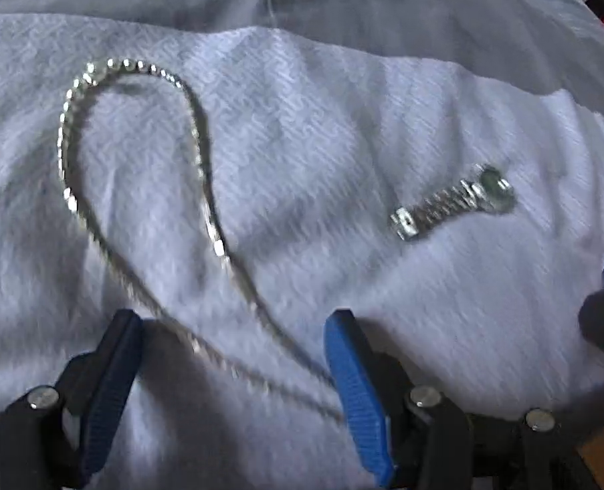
Compared to the surface at [153, 291], how much farther from the lens is the surface at [225, 201]? Report lengths in mm. Format: JSON
=> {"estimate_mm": 20}
For this image, determine the depth of the surface at [116, 301]. Report lengths in mm. Format: JSON
=> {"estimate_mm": 105}
i need the depth for the surface at [120, 330]
Report lengths in mm. Format: JSON
=> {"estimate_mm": 95}
